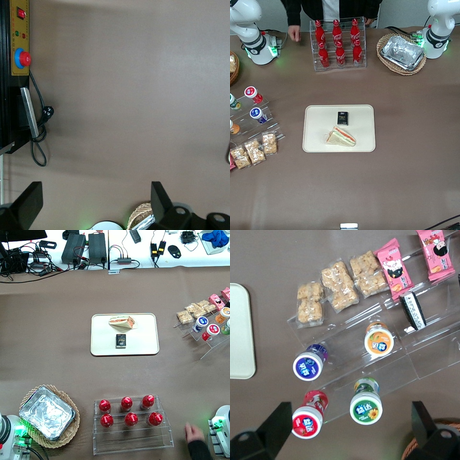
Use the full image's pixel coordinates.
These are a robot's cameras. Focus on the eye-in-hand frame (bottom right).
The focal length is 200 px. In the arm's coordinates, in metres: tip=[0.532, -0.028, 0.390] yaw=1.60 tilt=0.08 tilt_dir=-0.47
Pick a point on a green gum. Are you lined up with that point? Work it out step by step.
Green gum: at (367, 405)
Spot straight below the gripper: (366, 337)
Gap right in the picture ≈ 0.001 m
Gap up in the picture ≈ -0.104 m
Picture right, in the arm's axes = (cos(yaw), sin(yaw)) = (cos(1.60), sin(1.60)) = (-0.029, 1.000)
Picture up, in the arm's axes = (-sin(yaw), cos(yaw)) = (-1.000, -0.029)
Move = gap right · picture right + gap up · picture up = 0.001 · (-0.029, 1.000) + (-0.104) · (-1.000, -0.029) = (0.104, 0.004) m
New position = tip + move = (0.532, -0.028) + (0.104, 0.004) = (0.636, -0.024) m
Distance to move = √(0.104² + 0.004²) = 0.104 m
Lined up (within 0.02 m)? 0.104 ≥ 0.02, so no
